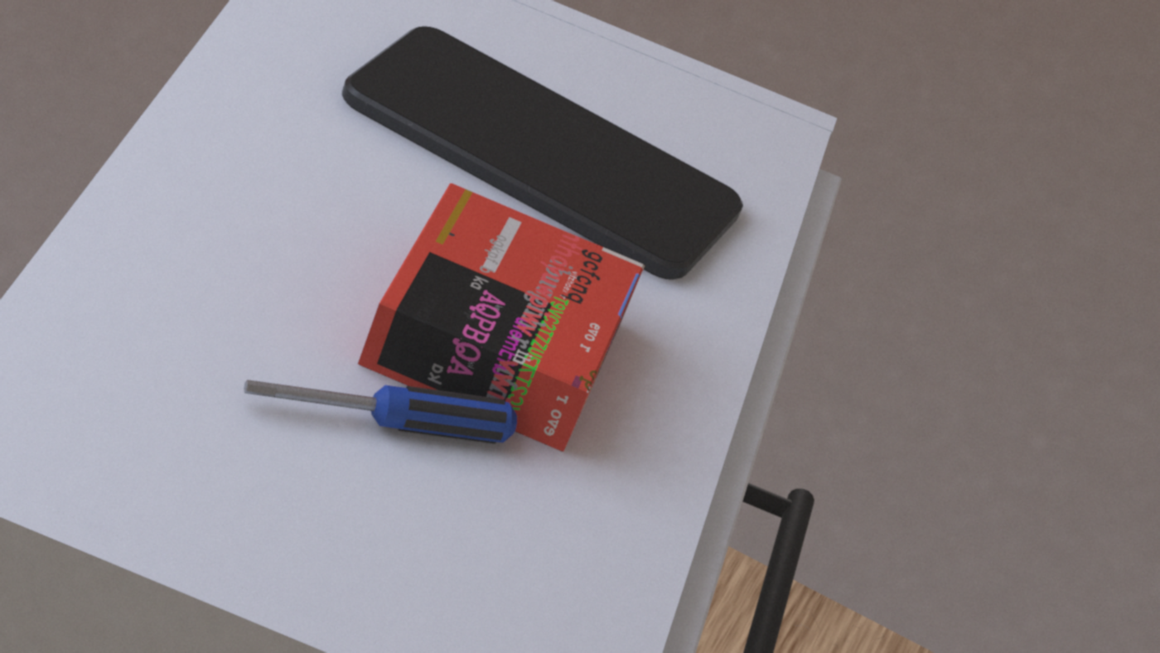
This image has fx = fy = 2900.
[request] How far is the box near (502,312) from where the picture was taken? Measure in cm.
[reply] 99.6 cm.
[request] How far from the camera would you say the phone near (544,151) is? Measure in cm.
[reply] 112.7 cm.
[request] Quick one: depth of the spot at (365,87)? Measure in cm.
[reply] 112.2 cm.
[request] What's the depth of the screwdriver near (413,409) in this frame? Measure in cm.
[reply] 96.5 cm.
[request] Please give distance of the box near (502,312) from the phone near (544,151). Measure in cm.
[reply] 14.6 cm.
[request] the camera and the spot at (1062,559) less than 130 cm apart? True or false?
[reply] False.
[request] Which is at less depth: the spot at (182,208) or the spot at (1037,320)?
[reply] The spot at (182,208).
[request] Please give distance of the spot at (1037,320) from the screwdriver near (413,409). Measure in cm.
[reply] 279.8 cm.
